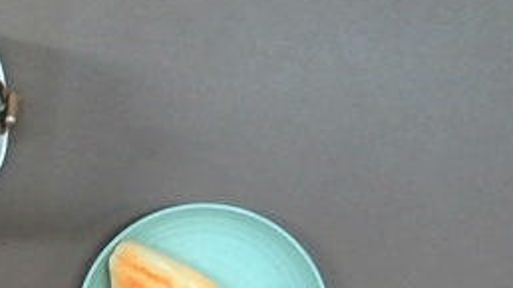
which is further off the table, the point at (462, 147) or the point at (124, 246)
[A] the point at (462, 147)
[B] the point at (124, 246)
B
